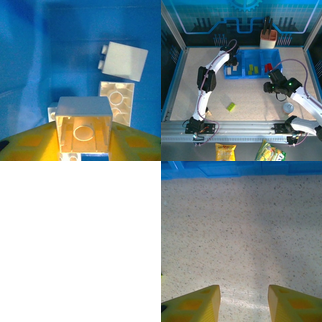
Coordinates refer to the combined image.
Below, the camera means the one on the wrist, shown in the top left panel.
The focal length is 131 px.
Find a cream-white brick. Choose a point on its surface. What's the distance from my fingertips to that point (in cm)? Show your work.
Where the fingertips would meet: at (83, 128), depth ≈ 9.3 cm
Cream-white brick: at (84, 124), depth ≈ 8.1 cm
Ahead = object depth − fingertip depth = 8.1 − 9.3 = -1.2 cm
Right of the fingertips ≈ 0.0 cm
Down from the fingertips ≈ -0.7 cm
Distance = √(ahead² + right² + down²) = √((-1.2)² + 0.0² + (-0.7)²) = 1.4 cm
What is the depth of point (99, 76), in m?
0.14
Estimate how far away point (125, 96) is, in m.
0.12
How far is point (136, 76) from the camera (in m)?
0.13
